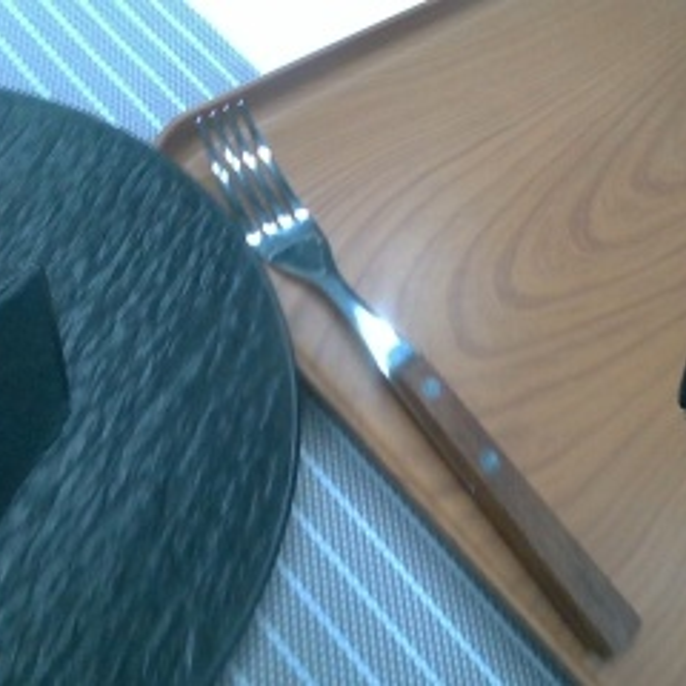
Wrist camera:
Q: Should the camera pan right to bring the riveted wooden handle to the centre of the shot?
A: yes
Q: Hit the wooden tray near (541,150) from its left side, as seen in the image: would it move toward the picture's middle?
A: no
Q: Bucketing x into two bins where bin 0 is the left half, which does the riveted wooden handle fall in, column 0 or column 1?
A: column 1
